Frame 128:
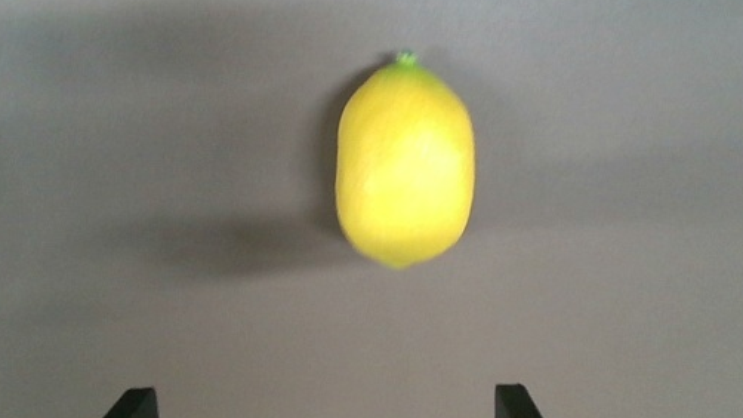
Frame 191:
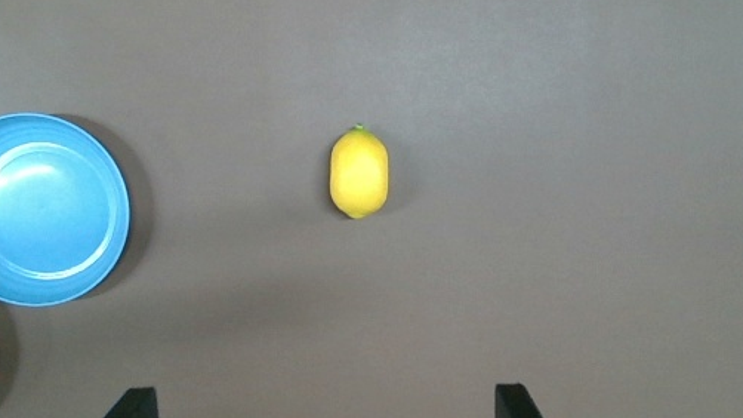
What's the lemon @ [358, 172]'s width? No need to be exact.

Looks like 6 cm.

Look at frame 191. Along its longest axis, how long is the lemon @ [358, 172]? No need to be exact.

I make the lemon @ [358, 172] about 9 cm.

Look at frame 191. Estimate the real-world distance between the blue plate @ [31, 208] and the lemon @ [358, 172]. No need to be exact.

Somewhere around 35 cm.

